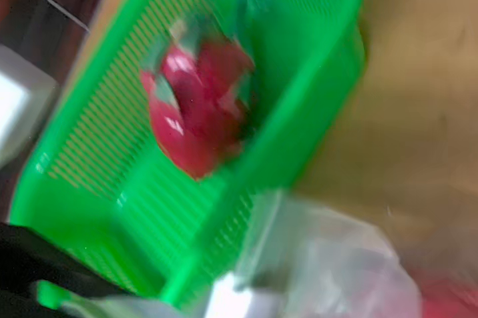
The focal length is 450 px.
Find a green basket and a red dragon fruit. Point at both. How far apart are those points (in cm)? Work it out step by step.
Green basket: pixel (153, 228), depth ≈ 48.7 cm
Red dragon fruit: pixel (198, 67), depth ≈ 38.2 cm
Difference across the image ≈ 15.0 cm
Depth difference = 48.7 − 38.2 = 10.5 cm
Straight-line distance = √(difference across the image² + depth difference²) = √(15.0² + 10.5²) = 18.3 cm
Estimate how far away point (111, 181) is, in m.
0.508
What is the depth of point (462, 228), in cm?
32.7
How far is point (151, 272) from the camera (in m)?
0.470
